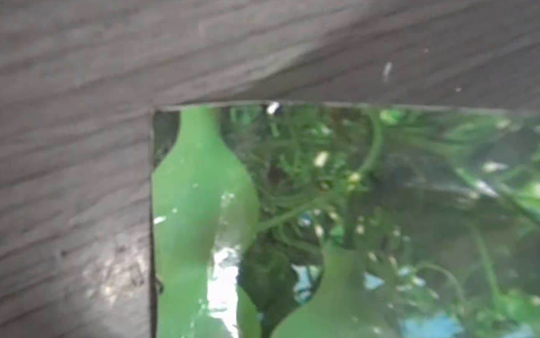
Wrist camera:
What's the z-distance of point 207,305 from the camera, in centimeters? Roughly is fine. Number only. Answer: 8
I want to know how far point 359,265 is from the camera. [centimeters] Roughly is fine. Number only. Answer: 8
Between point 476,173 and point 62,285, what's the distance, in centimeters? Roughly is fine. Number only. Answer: 8
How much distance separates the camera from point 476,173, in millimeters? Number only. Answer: 89
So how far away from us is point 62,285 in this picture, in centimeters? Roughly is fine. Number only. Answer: 6
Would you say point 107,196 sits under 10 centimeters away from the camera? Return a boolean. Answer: True
